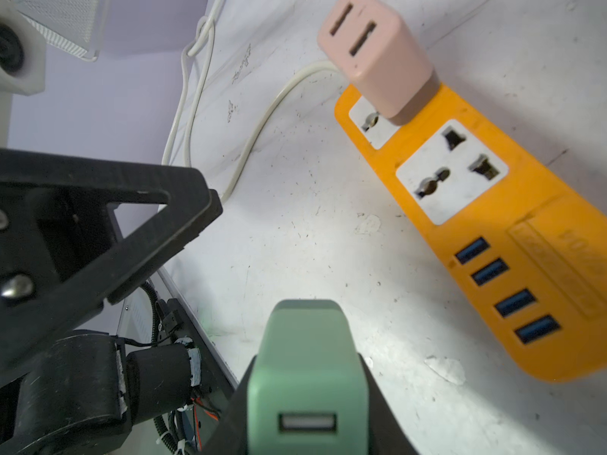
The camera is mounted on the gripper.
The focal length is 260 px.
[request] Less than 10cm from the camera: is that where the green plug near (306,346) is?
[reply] Yes.
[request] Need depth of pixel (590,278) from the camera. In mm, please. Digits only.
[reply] 81
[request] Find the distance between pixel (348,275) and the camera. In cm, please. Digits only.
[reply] 17.8
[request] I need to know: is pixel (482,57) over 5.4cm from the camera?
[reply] Yes.
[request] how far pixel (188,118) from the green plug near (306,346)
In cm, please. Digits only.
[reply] 43.0
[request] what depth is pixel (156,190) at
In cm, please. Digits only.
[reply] 9.8
